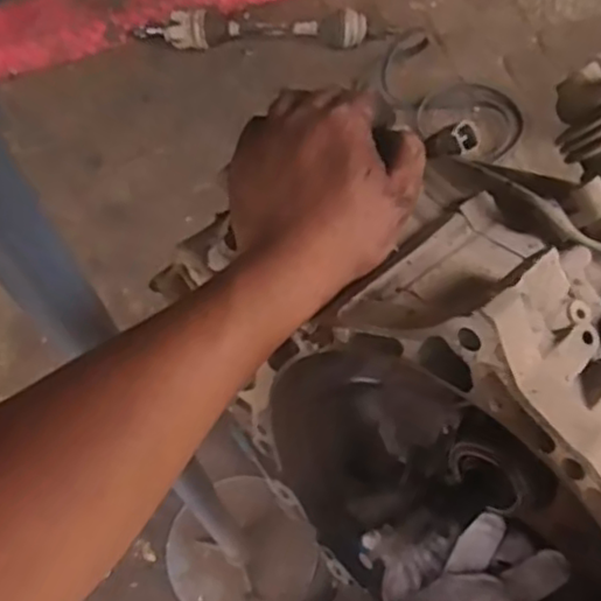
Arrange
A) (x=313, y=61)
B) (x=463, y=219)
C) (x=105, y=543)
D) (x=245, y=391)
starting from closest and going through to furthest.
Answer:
1. (x=105, y=543)
2. (x=463, y=219)
3. (x=245, y=391)
4. (x=313, y=61)

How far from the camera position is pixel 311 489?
0.57 meters

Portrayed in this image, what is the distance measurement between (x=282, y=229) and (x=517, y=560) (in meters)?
0.31

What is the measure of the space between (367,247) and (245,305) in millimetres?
82

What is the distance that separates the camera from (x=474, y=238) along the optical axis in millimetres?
451

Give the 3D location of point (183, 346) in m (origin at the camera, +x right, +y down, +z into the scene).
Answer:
(-0.055, 0.023, 0.347)

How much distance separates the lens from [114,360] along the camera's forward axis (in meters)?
0.34

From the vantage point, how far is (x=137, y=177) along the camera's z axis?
1764 mm

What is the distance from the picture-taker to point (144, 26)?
1.90 m

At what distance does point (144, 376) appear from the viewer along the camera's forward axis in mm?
336

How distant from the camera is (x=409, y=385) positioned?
50.8cm

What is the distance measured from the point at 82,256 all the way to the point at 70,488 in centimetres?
155.6

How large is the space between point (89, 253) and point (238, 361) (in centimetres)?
149.5

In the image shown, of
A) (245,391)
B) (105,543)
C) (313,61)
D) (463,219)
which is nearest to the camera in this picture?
(105,543)

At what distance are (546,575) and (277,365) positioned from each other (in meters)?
0.25

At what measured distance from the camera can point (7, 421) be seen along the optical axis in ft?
1.02

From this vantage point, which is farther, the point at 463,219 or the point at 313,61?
the point at 313,61

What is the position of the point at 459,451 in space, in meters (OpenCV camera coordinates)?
(0.108, 0.102, 0.476)

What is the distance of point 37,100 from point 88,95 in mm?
120

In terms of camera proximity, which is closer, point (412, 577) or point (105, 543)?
point (105, 543)

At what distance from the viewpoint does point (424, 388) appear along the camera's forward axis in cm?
49.4

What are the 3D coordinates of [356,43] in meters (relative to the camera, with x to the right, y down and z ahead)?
(0.142, -0.621, 1.844)
